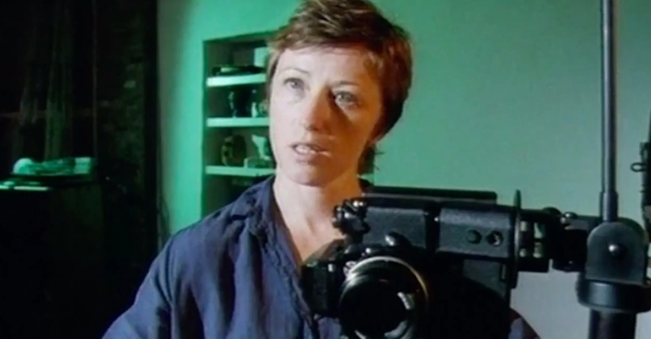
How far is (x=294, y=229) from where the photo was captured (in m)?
0.73

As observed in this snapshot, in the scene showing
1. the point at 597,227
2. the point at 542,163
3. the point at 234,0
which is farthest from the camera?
the point at 234,0

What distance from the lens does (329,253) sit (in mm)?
583

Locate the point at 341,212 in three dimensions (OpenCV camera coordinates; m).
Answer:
(0.01, 0.03, 0.57)

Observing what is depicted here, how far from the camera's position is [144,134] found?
282 cm

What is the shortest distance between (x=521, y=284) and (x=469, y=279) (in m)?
1.28

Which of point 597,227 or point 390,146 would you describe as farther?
point 390,146

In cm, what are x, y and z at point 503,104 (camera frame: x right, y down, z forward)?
(42, -15, 176)

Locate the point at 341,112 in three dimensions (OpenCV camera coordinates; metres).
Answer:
(0.02, -0.05, 0.72)

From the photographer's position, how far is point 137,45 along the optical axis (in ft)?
9.29

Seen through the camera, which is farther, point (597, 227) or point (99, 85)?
point (99, 85)

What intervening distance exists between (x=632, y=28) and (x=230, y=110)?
1.46 m

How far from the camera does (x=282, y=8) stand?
2.27 metres

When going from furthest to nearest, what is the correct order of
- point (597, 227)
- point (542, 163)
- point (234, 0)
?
point (234, 0) → point (542, 163) → point (597, 227)

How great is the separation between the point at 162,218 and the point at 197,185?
0.27 metres

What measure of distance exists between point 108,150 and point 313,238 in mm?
2329

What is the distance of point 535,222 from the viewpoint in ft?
1.66

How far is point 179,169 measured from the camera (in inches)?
110

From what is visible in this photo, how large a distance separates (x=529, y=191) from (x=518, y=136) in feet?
0.43

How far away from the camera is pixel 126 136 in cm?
286

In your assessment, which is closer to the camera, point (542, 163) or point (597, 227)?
point (597, 227)

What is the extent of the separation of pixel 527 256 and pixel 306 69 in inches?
11.7

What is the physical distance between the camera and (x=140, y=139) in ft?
9.28
